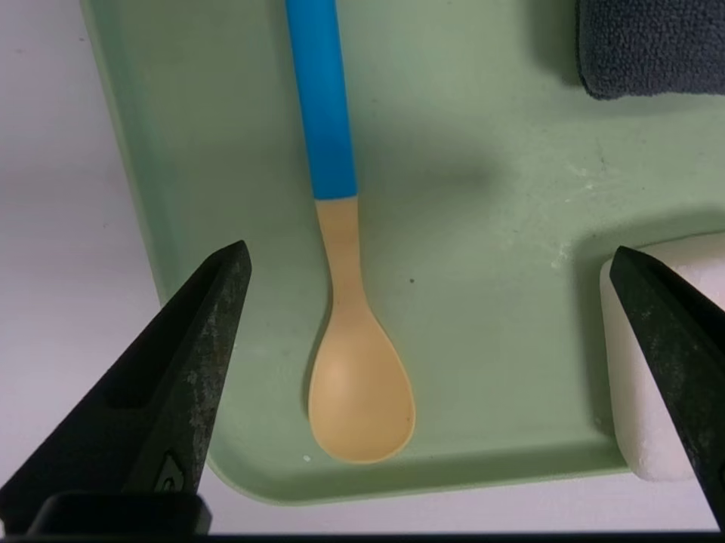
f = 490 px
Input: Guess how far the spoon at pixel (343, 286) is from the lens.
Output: 17.6 centimetres
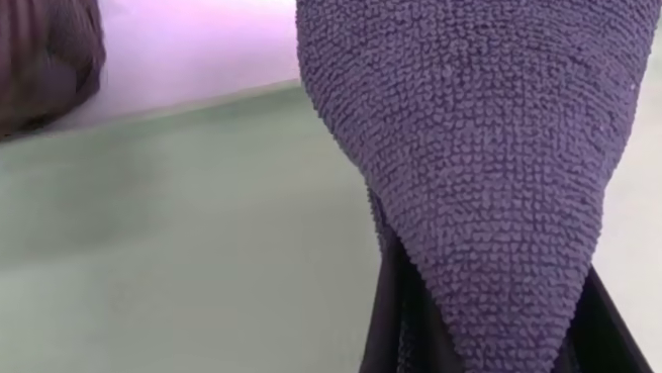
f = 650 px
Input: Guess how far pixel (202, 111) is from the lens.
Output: 24.6 centimetres
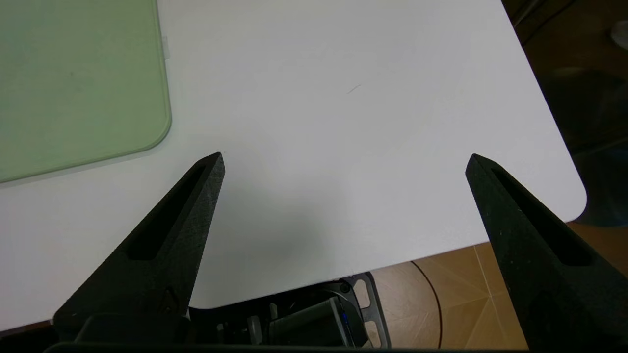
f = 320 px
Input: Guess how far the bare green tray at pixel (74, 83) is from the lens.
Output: 35.6 centimetres
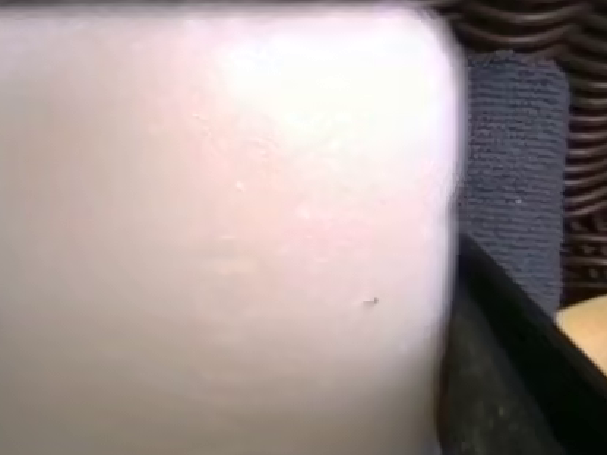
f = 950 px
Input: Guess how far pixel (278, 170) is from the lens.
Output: 10.6 centimetres
